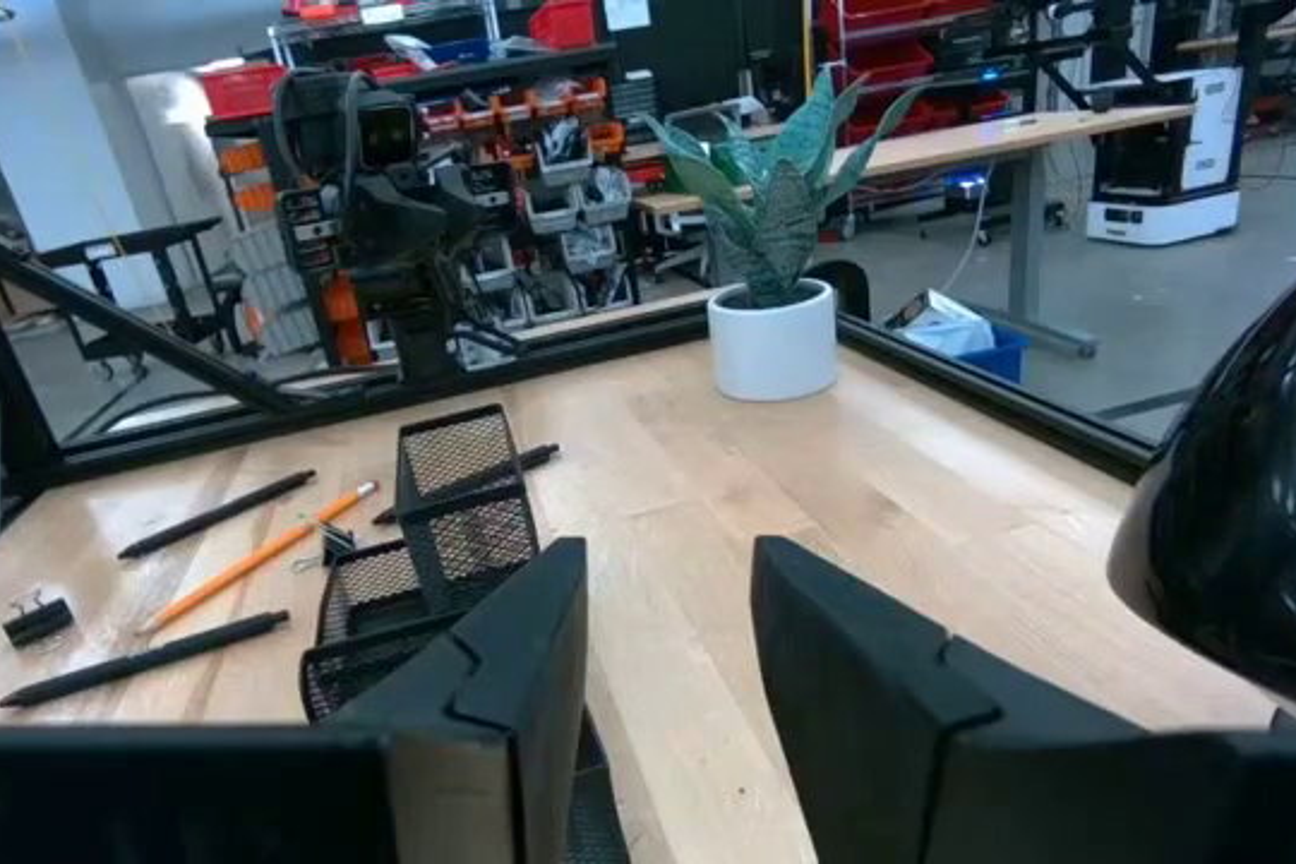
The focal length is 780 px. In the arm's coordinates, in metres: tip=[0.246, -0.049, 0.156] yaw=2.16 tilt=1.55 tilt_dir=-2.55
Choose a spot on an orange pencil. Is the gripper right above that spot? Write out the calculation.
Orange pencil: at (181, 608)
Going straight down, the gripper lands: below the picture
Gap right in the picture ≈ -0.286 m
Gap up in the picture ≈ 0.294 m
Picture right, in the arm's axes = (cos(yaw), sin(yaw)) = (cos(2.16), sin(2.16)) = (-0.556, 0.831)
Picture up, in the arm's axes = (-sin(yaw), cos(yaw)) = (-0.831, -0.556)
Move = gap right * picture right + gap up * picture up = -0.286 * (-0.556, 0.831) + 0.294 * (-0.831, -0.556) = (-0.085, -0.401) m
Goal = tip + move = (0.246, -0.049) + (-0.085, -0.401) = (0.161, -0.450) m
Length of the move = sqrt((-0.085)^2 + (-0.401)^2) = 0.410 m
Lined up (within 0.02 m)? 0.410 >= 0.02, so no
